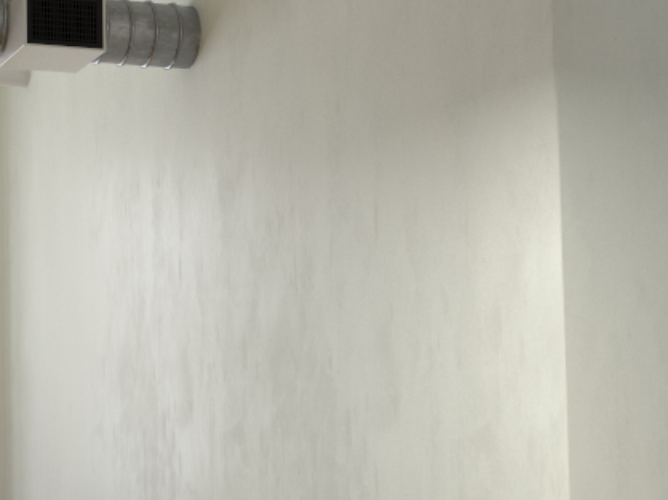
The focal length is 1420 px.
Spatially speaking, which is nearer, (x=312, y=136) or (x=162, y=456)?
(x=312, y=136)

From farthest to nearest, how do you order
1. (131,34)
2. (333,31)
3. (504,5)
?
1. (131,34)
2. (333,31)
3. (504,5)

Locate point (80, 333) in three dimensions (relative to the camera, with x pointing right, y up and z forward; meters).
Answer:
(-1.58, -0.52, 8.76)

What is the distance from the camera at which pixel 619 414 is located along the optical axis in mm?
4633

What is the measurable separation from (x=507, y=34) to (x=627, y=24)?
374 millimetres

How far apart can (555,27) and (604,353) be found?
1038 mm

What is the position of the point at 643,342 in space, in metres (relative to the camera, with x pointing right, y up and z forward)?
(0.97, -0.30, 4.71)

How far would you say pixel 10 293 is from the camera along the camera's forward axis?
33.6 ft

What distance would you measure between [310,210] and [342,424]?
0.93 m

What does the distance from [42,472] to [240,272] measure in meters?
3.44

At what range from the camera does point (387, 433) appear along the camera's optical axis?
5467 mm

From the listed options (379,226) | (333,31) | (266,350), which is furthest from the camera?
(266,350)

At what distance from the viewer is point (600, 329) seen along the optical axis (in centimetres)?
463

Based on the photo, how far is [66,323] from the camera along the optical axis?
355 inches

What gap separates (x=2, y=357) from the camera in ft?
34.1

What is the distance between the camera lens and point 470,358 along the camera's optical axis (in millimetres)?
5000

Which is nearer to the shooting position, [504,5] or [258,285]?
[504,5]

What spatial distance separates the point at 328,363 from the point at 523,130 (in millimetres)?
1534

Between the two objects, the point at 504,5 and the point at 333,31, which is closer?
the point at 504,5

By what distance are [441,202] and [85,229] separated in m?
4.01

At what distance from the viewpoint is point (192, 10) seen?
7219 millimetres

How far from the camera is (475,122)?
5029 mm

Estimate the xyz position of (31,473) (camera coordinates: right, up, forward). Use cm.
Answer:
(-211, -156, 967)
